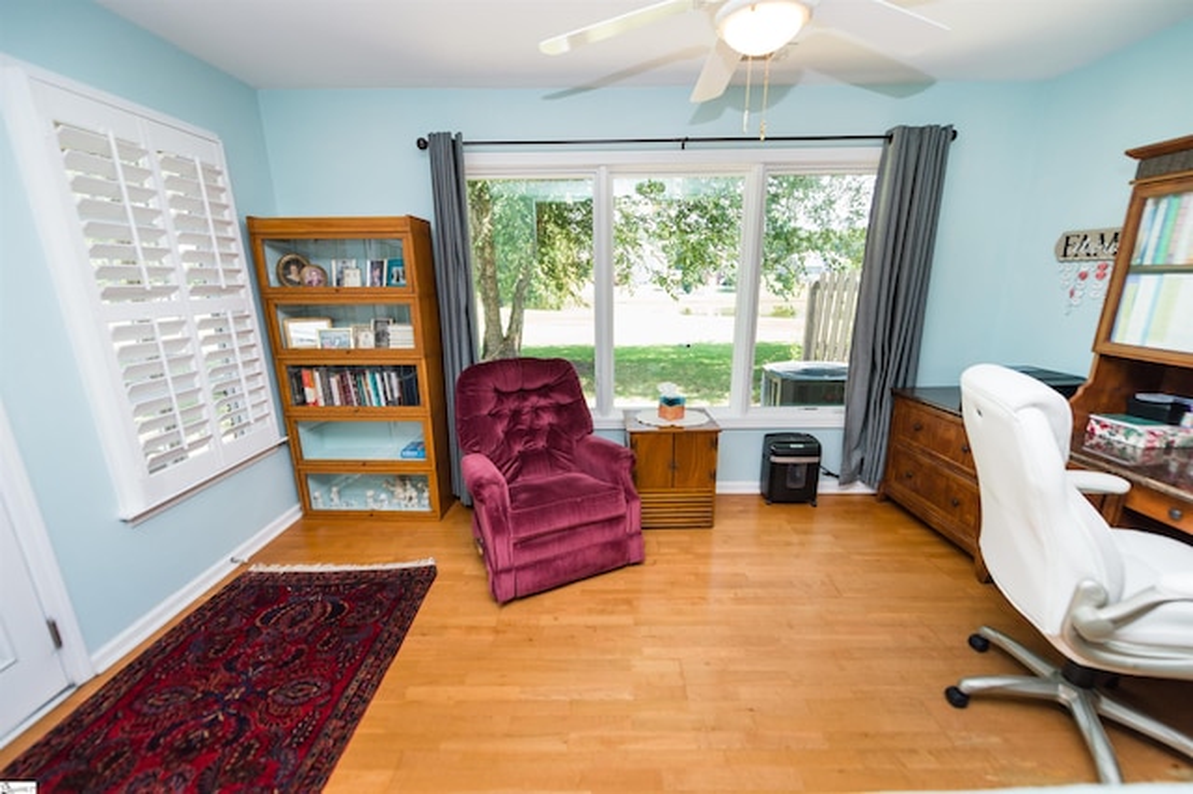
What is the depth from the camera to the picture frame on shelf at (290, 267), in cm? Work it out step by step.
Edges: (292, 252), (292, 287)
Physical size across the line of sight ≈ 19.7 cm
Apparent size = 287 - 252 = 35 px
Focal length ≈ 460 px
Distance = focal length * physical size / apparent size = 460 * 19.7 / 35 = 258.9 cm
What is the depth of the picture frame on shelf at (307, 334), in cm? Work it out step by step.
Edges: (283, 325), (331, 325)
Physical size across the line of sight ≈ 27.9 cm
Apparent size = 331 - 283 = 48 px
Distance = focal length * physical size / apparent size = 460 * 27.9 / 48 = 267.4 cm
